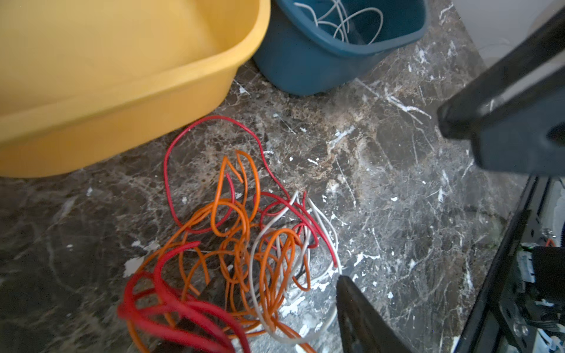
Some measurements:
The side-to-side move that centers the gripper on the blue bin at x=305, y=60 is 1.8 centimetres to the right.
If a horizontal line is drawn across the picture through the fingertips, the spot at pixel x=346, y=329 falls below it.
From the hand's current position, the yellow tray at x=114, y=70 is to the left.
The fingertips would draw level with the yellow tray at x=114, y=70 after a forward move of 7.5 centimetres.
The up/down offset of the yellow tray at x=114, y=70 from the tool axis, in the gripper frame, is 8.8 centimetres up.
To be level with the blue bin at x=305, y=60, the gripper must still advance 8.3 centimetres.
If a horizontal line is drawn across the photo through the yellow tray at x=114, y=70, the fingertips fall below it.
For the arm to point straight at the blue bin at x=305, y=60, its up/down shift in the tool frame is 9.3 centimetres up.
